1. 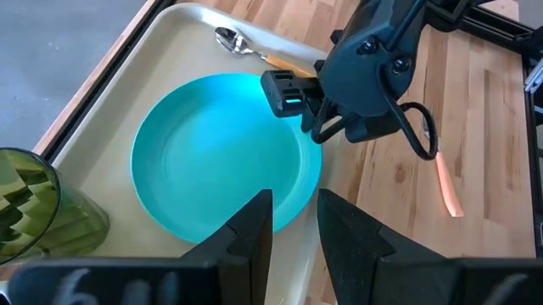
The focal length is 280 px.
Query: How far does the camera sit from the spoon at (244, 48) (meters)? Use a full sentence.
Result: The spoon at (244, 48) lies at roughly 0.476 meters from the camera.
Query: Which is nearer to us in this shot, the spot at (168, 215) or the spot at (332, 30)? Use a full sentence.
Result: Between the spot at (168, 215) and the spot at (332, 30), the lens is nearest to the spot at (168, 215).
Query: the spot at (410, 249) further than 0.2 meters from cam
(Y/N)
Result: N
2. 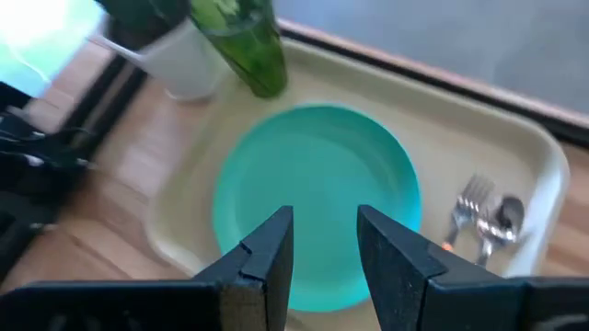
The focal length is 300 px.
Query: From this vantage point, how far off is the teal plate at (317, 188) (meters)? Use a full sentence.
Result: The estimated depth of the teal plate at (317, 188) from the camera is 0.392 meters.
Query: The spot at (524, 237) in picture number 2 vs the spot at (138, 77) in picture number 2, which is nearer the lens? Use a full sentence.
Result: For the spot at (524, 237) in picture number 2 versus the spot at (138, 77) in picture number 2, closer to the camera is the spot at (524, 237) in picture number 2.
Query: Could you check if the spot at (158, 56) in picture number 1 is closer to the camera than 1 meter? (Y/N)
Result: Y
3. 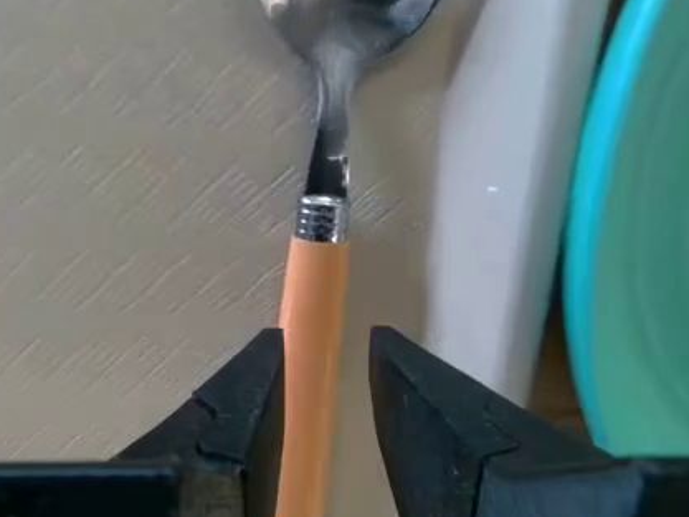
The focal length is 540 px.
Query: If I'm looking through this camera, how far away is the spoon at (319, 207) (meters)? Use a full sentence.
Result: The camera is separated from the spoon at (319, 207) by 0.121 meters.
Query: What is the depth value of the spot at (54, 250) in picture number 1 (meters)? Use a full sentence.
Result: From where the picture was taken, the spot at (54, 250) in picture number 1 is about 0.235 meters away.
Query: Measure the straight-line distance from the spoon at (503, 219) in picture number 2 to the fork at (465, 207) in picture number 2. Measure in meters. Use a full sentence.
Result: The real-world distance between the spoon at (503, 219) in picture number 2 and the fork at (465, 207) in picture number 2 is approximately 0.041 meters.
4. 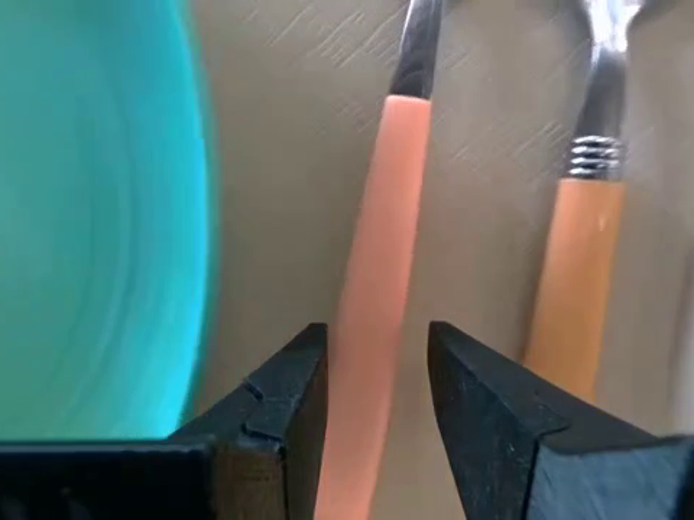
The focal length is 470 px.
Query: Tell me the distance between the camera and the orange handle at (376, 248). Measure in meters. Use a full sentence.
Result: Seen from the camera, the orange handle at (376, 248) lies at a depth of 0.113 meters.
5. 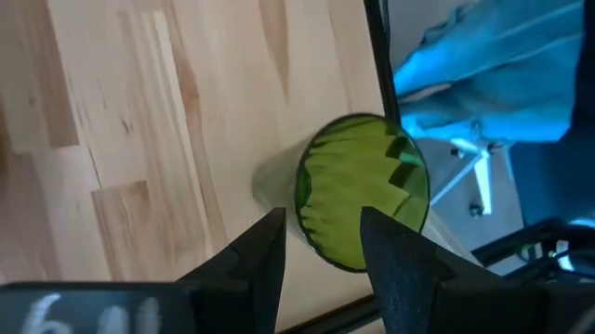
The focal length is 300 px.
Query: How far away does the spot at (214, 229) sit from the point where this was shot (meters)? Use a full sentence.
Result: The depth of the spot at (214, 229) is 0.289 meters.
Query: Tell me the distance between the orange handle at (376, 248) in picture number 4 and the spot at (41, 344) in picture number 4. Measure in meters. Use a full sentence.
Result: The distance separating the orange handle at (376, 248) in picture number 4 and the spot at (41, 344) in picture number 4 is roughly 0.094 meters.
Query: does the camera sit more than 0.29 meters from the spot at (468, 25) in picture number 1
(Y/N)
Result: Y
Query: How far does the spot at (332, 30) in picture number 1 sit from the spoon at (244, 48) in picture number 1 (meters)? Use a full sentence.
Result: The estimated distance from the spot at (332, 30) in picture number 1 to the spoon at (244, 48) in picture number 1 is 0.197 meters.
